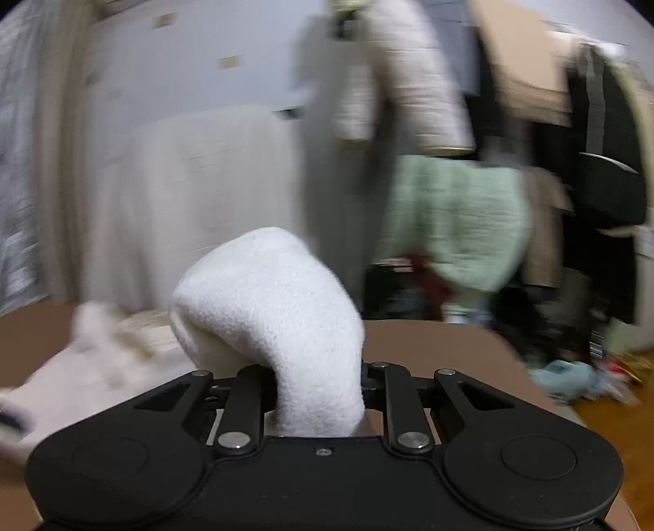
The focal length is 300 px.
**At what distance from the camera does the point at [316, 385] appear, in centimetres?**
8.5 centimetres

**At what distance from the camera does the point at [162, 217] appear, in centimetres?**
72.3 centimetres

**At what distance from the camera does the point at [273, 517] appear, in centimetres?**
3.7 centimetres

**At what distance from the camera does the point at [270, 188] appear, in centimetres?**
74.9 centimetres

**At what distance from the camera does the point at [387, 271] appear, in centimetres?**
95.7 centimetres

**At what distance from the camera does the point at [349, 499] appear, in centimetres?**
4.1 centimetres

